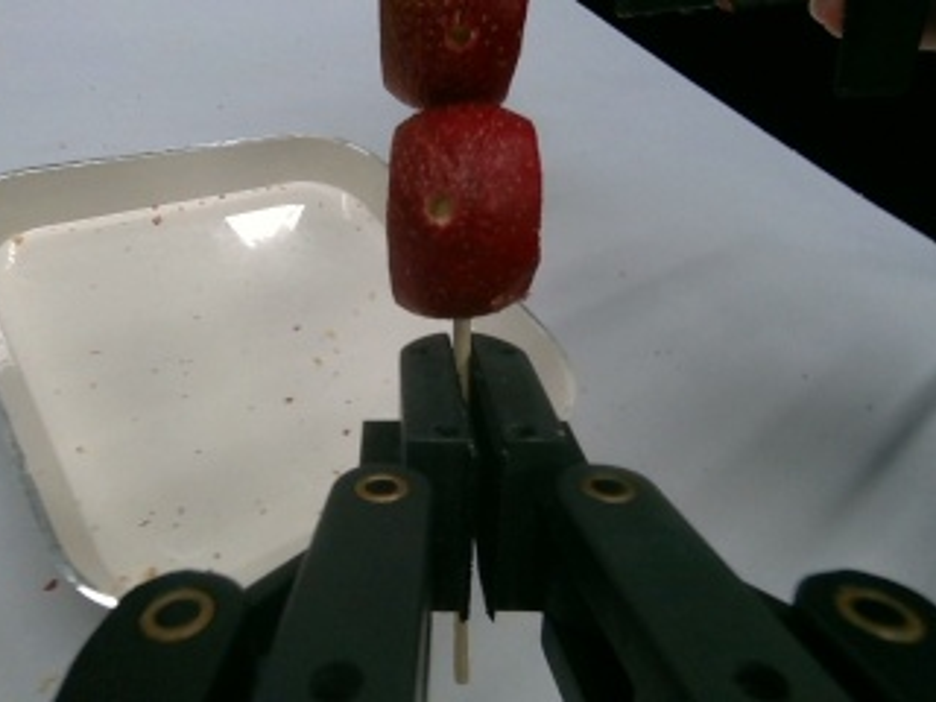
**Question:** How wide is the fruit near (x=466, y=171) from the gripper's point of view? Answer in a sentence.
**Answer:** The width across the fruit near (x=466, y=171) works out to 2 centimetres.

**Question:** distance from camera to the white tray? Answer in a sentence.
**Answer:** The depth of the white tray is 19 centimetres.

